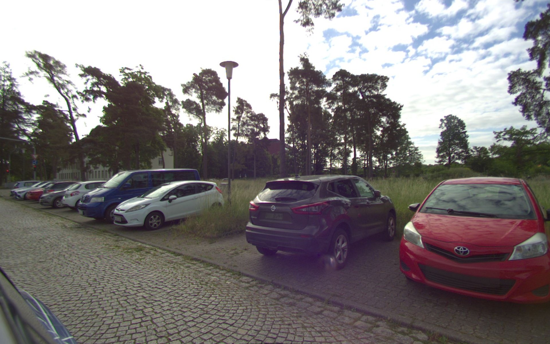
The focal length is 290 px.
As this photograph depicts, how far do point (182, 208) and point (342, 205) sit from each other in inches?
255

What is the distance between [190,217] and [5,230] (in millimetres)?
5841

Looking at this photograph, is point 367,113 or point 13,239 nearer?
point 13,239

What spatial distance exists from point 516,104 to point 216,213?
4431cm

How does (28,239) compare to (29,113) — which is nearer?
(28,239)

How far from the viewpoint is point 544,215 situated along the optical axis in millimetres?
3452

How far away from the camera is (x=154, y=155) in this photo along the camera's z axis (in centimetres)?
4530

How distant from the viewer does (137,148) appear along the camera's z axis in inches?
1811

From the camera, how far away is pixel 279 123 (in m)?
21.8

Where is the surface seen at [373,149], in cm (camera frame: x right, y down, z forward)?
(2004, -410, 5565)

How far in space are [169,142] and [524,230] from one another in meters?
71.7

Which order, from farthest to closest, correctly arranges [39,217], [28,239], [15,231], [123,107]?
[123,107]
[39,217]
[15,231]
[28,239]

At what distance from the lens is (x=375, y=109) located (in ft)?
150

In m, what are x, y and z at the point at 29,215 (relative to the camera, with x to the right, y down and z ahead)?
(-11.14, 2.00, 13.17)

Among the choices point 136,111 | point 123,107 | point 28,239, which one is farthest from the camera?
point 123,107

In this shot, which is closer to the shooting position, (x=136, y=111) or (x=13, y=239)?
(x=13, y=239)

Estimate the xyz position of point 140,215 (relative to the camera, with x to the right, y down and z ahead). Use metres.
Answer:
(-3.96, 1.32, 8.68)

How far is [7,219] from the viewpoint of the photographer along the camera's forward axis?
11.5 metres

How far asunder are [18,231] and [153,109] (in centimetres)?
4118

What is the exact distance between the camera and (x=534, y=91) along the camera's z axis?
36.2 metres

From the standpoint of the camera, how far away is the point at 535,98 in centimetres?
3633

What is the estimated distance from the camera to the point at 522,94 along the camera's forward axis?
36.5m

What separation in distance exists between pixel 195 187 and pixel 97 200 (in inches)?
137
